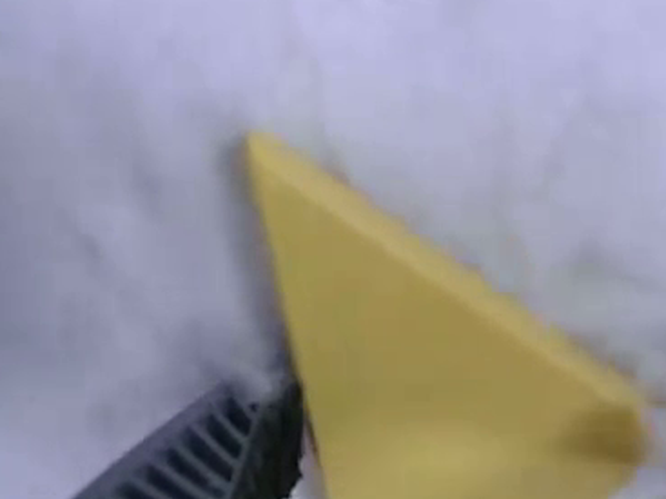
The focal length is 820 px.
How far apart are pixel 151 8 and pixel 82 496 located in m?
0.057

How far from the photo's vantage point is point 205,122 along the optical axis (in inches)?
3.92

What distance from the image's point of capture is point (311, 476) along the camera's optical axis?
12.9cm

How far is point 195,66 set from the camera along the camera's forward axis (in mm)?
96

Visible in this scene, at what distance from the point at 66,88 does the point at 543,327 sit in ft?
0.230

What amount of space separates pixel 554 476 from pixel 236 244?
0.056 meters

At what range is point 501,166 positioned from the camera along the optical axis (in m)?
0.102

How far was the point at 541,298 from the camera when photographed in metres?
0.112

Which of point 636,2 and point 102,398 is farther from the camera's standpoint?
point 102,398

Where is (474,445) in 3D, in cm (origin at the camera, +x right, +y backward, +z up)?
(2.0, -11.8, -2.8)

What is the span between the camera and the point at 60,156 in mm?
102

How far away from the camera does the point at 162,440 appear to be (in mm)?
104

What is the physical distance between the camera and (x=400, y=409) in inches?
4.58

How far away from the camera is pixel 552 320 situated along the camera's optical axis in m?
0.115

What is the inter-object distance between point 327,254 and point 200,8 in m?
0.034

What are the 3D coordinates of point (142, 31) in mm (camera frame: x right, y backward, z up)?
(-22, -94, 25)

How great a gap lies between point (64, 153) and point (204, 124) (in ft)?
0.059

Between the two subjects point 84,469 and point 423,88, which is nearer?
point 423,88

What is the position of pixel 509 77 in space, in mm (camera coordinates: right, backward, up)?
(21, -96, 20)
